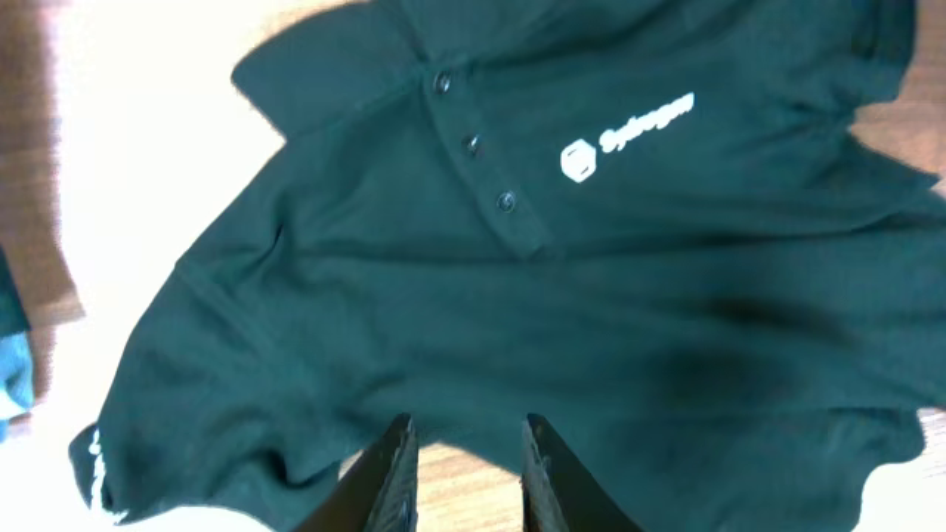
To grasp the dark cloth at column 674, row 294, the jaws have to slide right.
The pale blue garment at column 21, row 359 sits 0.268 m from the gripper's fingertips.
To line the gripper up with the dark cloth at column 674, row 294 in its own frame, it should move 0.131 m to the right and 0.081 m down.
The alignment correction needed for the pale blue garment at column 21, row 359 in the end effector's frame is 0.227 m to the left and 0.075 m down.
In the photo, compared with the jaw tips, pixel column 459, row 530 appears lower.
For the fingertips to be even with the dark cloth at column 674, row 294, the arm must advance 0.201 m.
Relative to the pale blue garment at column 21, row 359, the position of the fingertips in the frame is lower.
